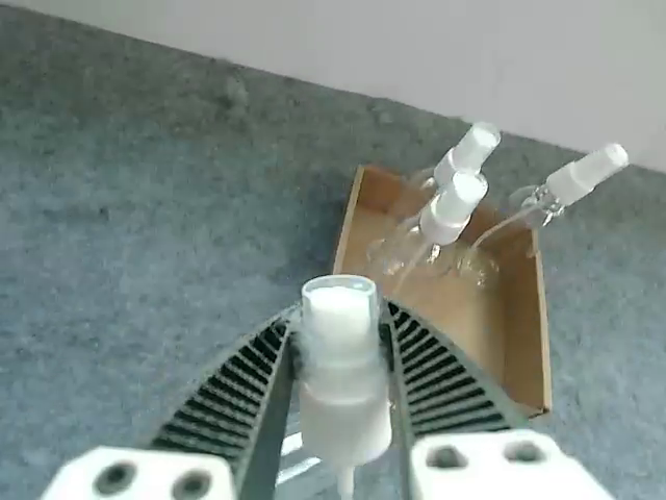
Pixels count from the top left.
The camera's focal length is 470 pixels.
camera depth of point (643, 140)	50.9cm
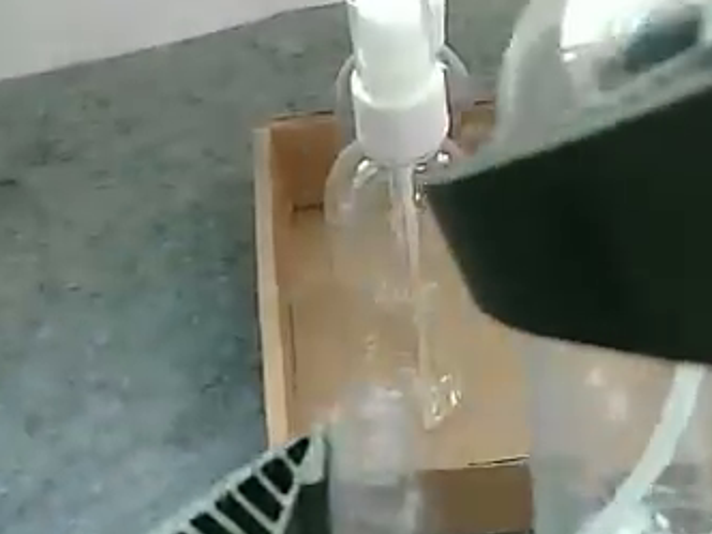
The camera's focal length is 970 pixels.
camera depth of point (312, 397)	31.7cm
